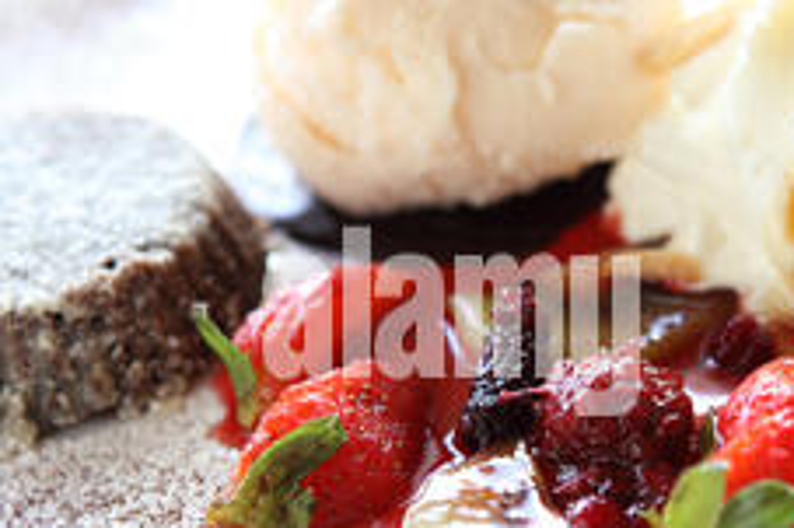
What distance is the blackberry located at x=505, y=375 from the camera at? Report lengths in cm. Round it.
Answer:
around 32 centimetres
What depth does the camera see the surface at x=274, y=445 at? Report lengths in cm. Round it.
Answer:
around 31 centimetres
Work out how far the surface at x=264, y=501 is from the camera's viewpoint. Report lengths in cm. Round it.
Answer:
around 31 centimetres
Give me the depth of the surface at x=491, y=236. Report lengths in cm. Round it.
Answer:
around 36 centimetres
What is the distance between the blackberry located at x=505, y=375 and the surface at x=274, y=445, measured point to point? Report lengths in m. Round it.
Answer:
around 0.03 metres
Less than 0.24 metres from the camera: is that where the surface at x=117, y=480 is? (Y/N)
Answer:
N
